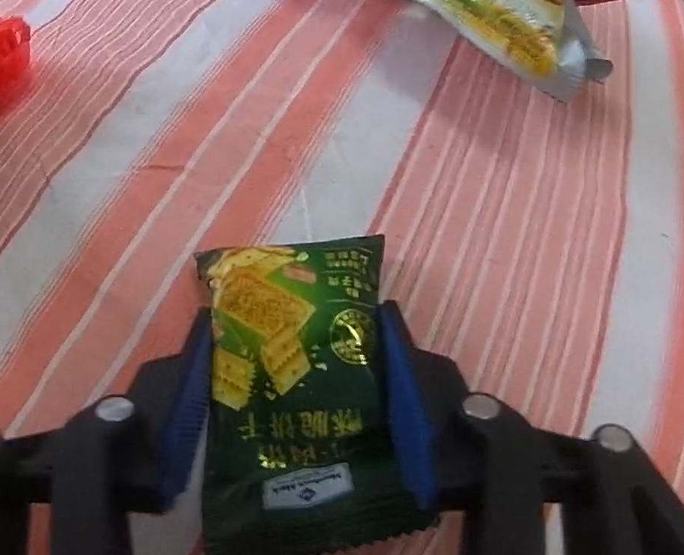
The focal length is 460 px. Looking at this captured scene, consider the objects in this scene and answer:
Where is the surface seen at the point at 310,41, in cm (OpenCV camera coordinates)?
(-1.1, -9.4, 16.8)

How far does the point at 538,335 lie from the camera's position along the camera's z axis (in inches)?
5.08

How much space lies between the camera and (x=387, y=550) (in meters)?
0.107

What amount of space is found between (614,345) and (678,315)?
0.108ft

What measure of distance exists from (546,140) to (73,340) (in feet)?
0.574

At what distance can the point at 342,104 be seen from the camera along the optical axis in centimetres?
15.6

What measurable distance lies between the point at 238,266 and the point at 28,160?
0.343 feet

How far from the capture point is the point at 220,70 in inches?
6.31

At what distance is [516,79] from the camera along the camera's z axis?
16.5 cm

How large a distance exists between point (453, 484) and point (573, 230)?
104 mm

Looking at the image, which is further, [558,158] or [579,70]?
[558,158]

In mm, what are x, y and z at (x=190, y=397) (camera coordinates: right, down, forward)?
(-30, 25, 89)

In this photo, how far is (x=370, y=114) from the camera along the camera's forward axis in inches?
6.09

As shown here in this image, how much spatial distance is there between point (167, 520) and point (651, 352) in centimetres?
15.3

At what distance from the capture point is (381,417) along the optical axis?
10.3 centimetres

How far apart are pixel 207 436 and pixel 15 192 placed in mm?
117

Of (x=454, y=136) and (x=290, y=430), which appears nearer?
(x=290, y=430)

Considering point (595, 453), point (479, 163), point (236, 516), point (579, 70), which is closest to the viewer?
point (595, 453)

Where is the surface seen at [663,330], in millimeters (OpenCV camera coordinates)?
(110, 22, 129)

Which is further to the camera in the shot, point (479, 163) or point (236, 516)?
point (479, 163)

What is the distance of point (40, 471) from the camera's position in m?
0.063

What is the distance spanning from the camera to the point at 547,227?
0.464 feet

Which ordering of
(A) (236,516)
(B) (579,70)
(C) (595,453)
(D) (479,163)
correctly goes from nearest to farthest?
1. (C) (595,453)
2. (A) (236,516)
3. (B) (579,70)
4. (D) (479,163)
